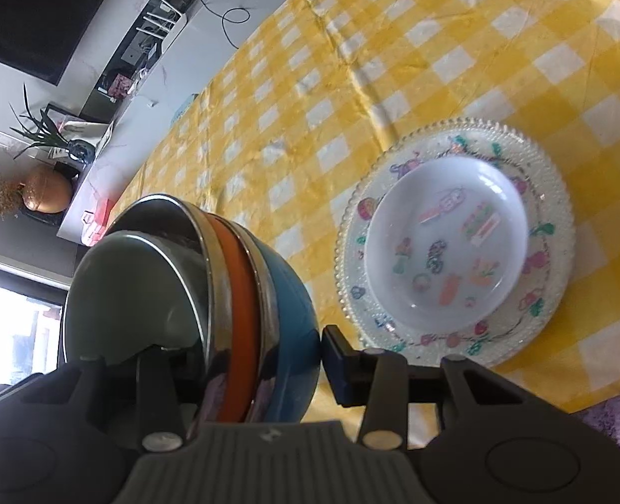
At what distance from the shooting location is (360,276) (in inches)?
8.85

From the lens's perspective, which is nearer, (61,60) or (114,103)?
(61,60)

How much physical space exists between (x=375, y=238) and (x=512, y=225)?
3.11 inches

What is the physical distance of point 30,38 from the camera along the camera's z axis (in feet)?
3.755

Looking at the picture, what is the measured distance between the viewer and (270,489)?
0.150 ft

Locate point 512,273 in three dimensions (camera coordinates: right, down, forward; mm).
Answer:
(94, 10, 155)

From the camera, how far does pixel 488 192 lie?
0.584ft

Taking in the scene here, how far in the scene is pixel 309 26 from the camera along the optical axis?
0.384 meters

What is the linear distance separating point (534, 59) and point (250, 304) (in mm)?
231

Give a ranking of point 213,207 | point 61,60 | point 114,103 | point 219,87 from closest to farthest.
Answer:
point 213,207, point 219,87, point 61,60, point 114,103

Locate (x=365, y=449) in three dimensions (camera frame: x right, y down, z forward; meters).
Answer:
(0.010, 0.032, 0.055)

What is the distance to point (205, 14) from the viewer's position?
122.7 centimetres

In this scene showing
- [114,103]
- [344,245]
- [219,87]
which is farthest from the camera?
[114,103]

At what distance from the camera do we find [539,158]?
0.161m

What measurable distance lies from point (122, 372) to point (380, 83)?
28.0 cm

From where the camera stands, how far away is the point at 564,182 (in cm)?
16.4

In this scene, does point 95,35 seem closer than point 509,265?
No

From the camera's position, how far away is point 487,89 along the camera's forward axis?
0.692ft

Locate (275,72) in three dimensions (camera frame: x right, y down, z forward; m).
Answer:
(-0.037, -0.210, 0.405)

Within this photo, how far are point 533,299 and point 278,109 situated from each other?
312 mm

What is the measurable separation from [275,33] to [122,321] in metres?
0.438

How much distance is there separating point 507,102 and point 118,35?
1817 mm

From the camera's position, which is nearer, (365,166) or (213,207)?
(365,166)
